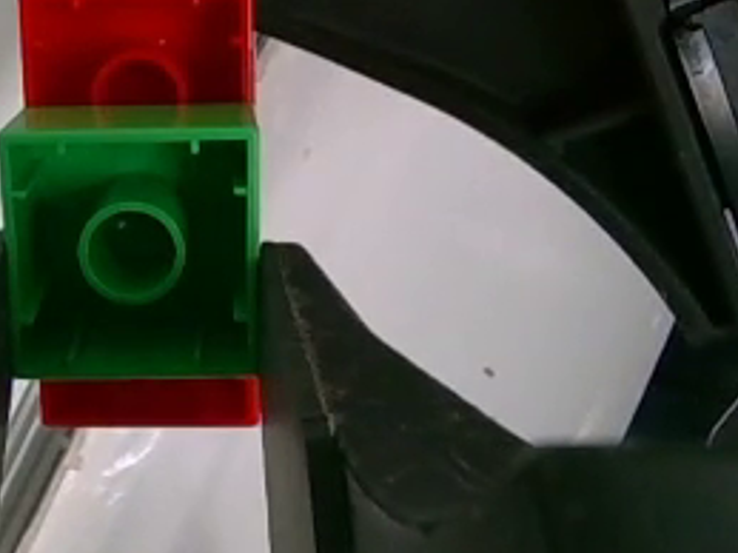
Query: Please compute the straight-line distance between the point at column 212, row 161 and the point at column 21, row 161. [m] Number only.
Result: 0.024
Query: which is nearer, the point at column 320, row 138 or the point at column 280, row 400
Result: point at column 280, row 400
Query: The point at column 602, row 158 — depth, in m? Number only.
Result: 0.175
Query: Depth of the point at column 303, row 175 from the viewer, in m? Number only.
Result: 0.431
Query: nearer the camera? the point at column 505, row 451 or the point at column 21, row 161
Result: point at column 505, row 451
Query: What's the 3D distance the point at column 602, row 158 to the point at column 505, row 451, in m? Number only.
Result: 0.099
